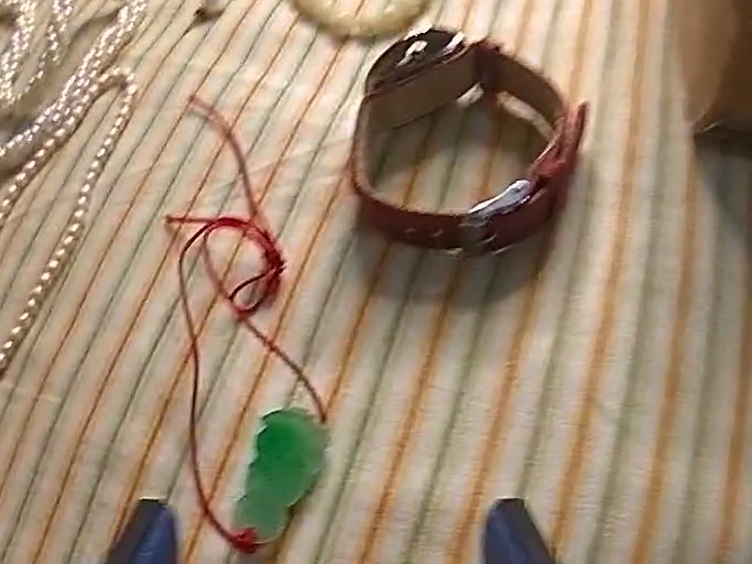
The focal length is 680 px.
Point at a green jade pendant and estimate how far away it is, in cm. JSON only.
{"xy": [286, 463], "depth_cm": 15.0}
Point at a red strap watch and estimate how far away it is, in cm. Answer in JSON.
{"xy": [433, 71], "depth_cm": 16.6}
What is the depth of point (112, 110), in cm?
20.4
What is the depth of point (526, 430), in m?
0.145
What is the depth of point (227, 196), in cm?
18.2
